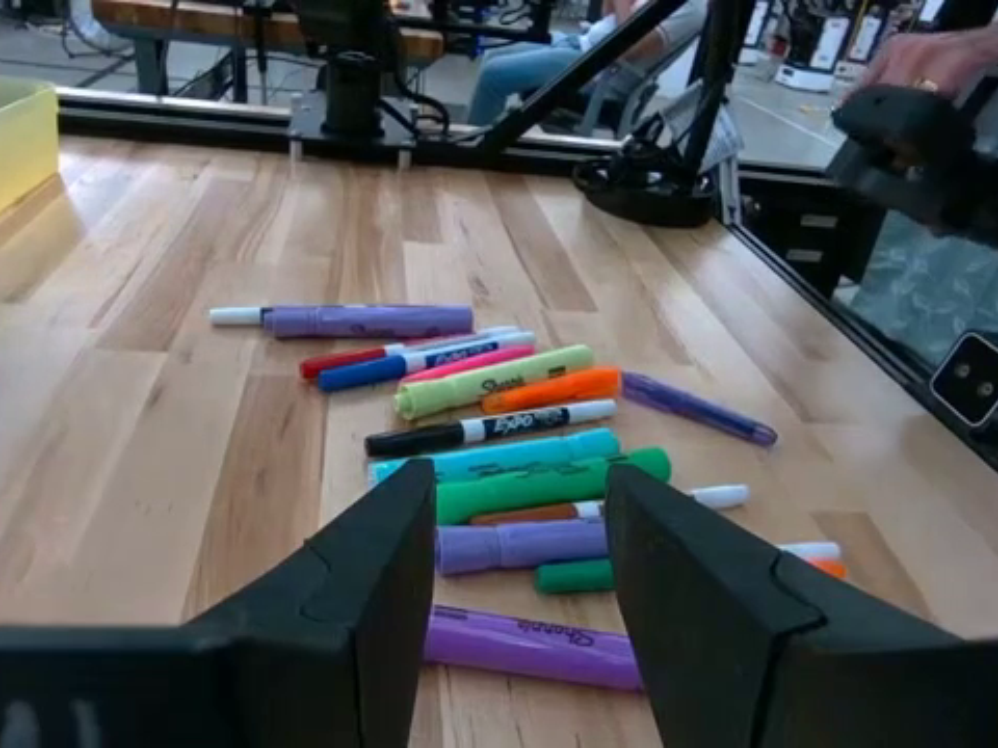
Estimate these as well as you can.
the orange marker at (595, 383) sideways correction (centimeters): right 6
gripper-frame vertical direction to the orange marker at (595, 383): down
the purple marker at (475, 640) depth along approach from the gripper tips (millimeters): 88
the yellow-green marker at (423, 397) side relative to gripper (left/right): left
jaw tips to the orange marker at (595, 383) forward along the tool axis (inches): 10
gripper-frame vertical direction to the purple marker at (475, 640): down
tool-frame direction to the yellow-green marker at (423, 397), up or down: down
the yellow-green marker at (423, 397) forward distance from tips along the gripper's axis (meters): 0.23
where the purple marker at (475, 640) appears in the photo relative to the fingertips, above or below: below
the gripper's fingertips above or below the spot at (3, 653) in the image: above
